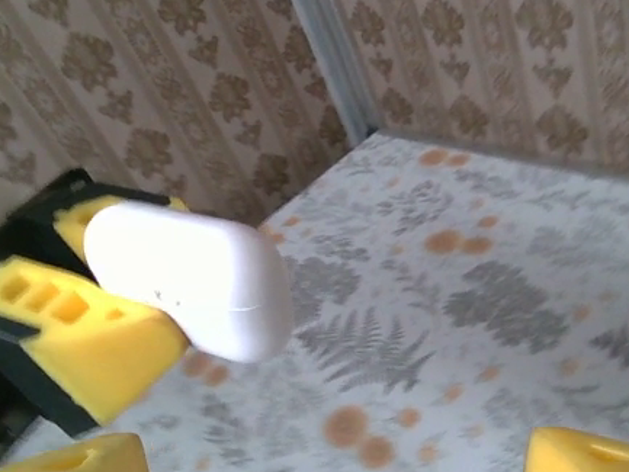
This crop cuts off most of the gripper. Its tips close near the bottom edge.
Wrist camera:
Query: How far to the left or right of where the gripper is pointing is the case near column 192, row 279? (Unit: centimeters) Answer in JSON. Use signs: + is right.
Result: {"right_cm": -3.5}
